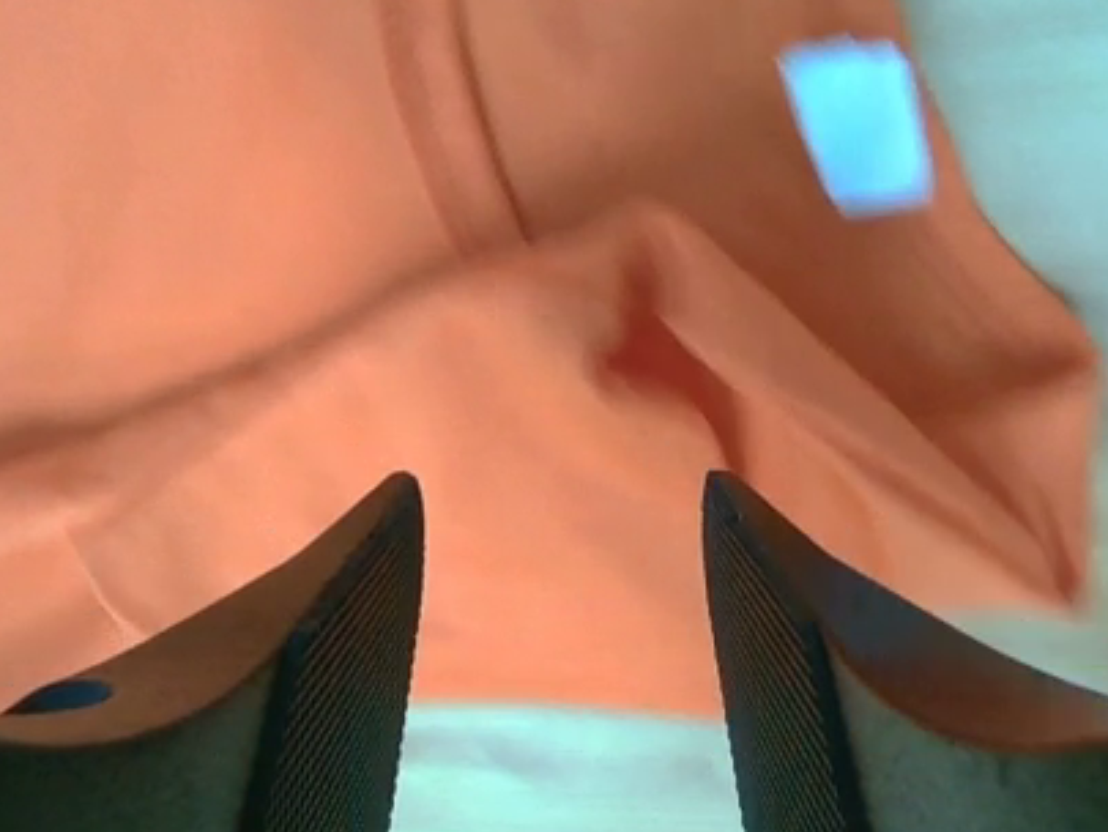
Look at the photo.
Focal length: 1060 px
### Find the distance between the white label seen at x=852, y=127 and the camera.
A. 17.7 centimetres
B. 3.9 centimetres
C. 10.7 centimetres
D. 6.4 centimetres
A.

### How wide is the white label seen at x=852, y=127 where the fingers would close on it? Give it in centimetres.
2.0 centimetres

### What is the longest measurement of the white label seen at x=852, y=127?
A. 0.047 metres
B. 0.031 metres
B.

